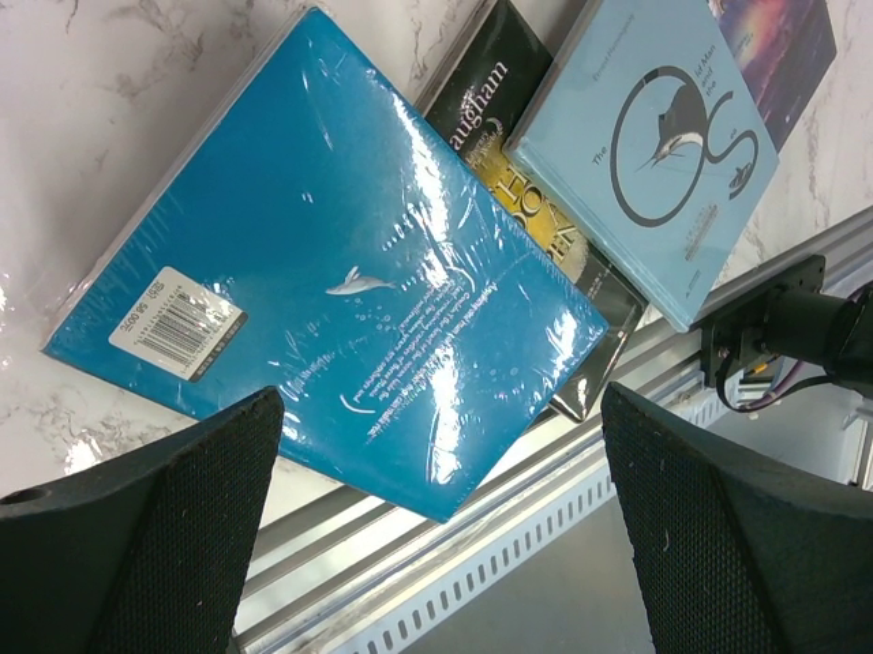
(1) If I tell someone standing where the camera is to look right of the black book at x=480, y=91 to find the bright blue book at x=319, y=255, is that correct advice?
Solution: No
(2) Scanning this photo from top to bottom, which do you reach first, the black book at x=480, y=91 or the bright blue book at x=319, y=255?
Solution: The black book
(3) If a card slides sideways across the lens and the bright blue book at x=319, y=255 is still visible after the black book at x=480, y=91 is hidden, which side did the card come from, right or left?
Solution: Right
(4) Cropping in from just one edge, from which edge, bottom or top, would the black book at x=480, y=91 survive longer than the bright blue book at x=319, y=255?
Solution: Bottom
